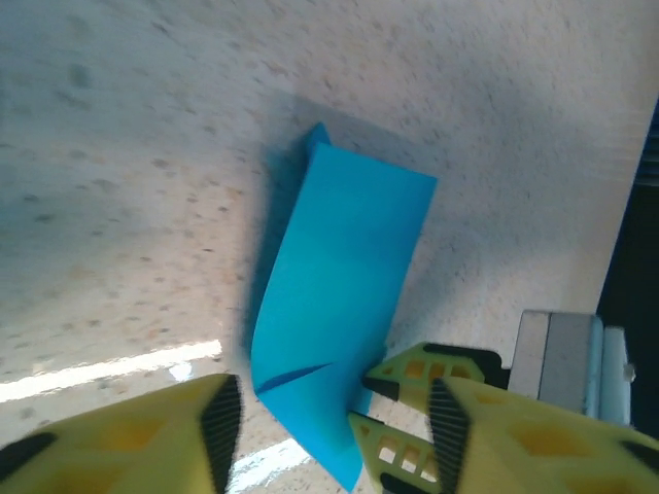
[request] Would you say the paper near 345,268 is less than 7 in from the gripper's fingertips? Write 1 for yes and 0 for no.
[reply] 1
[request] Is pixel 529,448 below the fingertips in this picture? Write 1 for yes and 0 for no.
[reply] 1
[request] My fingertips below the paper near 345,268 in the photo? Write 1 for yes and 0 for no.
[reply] 1
